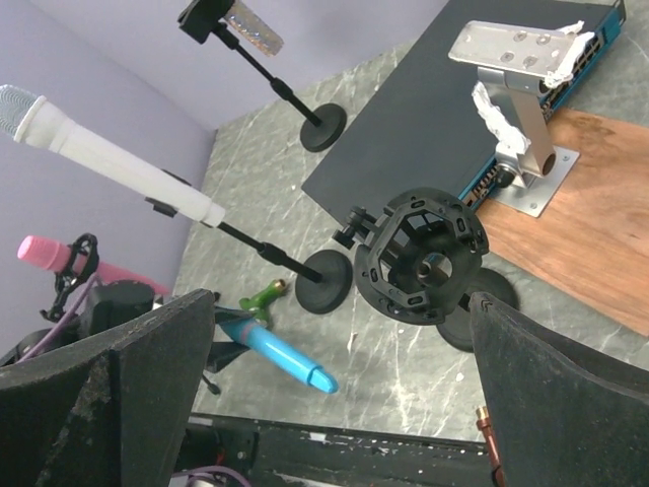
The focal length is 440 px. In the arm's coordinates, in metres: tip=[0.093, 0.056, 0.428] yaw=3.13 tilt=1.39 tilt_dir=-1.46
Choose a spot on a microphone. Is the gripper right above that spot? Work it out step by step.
Microphone: pixel (21, 114)
Where the gripper would land: (585, 411)
Offset right in the picture ≈ -0.334 m
Offset up in the picture ≈ 0.232 m
Picture right, in the arm's axes = (cos(yaw), sin(yaw)) = (cos(3.13), sin(3.13)) = (-1.000, 0.012)
Picture up, in the arm's axes = (-sin(yaw), cos(yaw)) = (-0.012, -1.000)
Move = offset right × picture right + offset up × picture up = -0.334 × (-1.000, 0.012) + 0.232 × (-0.012, -1.000) = (0.331, -0.236) m
Target = tip + move = (0.093, 0.056) + (0.331, -0.236) = (0.424, -0.180) m
Distance to move = √(0.331² + (-0.236)²) = 0.407 m
Lined up (within 0.02 m)? 0.407 ≥ 0.02, so no
